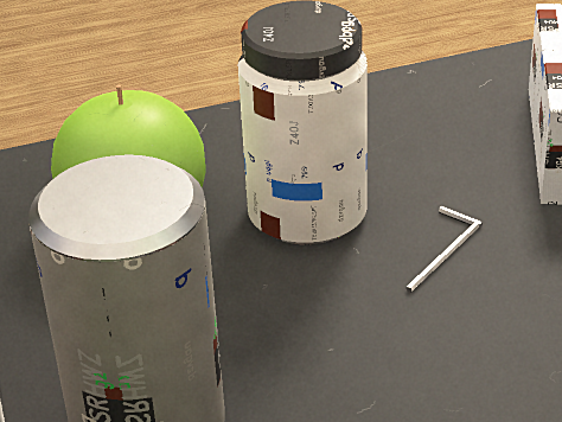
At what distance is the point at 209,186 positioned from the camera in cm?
68.3

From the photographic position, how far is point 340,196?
617 mm

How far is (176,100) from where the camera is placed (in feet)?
8.13

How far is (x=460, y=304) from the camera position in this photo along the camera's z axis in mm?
593

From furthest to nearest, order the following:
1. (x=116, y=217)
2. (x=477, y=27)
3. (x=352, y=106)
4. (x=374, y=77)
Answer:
1. (x=477, y=27)
2. (x=374, y=77)
3. (x=352, y=106)
4. (x=116, y=217)

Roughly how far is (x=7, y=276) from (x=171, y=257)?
0.661 ft

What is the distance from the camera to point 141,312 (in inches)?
17.95

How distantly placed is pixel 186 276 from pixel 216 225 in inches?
7.61

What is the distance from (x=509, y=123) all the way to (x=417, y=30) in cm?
199.5

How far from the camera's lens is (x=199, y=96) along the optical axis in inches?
97.83

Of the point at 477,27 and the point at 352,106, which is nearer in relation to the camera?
the point at 352,106

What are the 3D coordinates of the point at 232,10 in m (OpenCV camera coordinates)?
(-0.109, -0.455, 2.792)

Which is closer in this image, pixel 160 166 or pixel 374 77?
pixel 160 166

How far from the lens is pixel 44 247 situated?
1.476ft

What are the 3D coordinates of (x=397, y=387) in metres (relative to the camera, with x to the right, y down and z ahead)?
(0.052, 0.079, 0.549)

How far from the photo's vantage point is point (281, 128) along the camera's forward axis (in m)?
0.59

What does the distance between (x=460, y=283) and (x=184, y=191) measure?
0.633 ft

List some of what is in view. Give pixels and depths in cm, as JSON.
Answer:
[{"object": "hex key", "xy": [451, 248], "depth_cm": 62.4}, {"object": "can", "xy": [132, 312], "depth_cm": 45.5}, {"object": "jar", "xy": [304, 121], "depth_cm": 58.6}]
